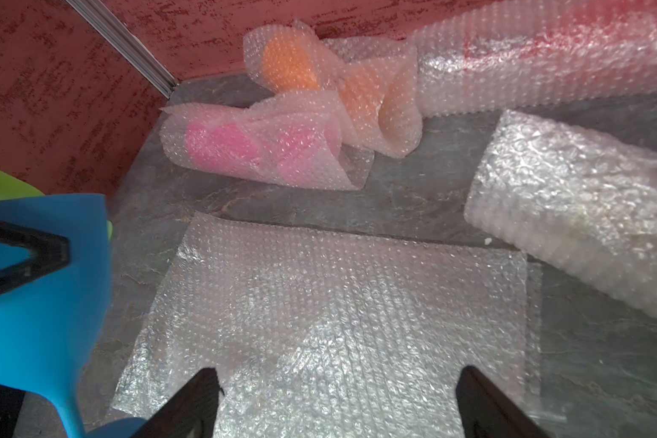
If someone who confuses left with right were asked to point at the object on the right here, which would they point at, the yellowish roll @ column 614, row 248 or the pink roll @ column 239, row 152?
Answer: the pink roll
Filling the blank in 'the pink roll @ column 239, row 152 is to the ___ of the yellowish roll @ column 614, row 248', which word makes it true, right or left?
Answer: left
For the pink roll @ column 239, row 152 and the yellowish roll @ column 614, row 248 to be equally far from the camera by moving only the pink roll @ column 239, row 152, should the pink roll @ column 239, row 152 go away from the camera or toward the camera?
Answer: toward the camera
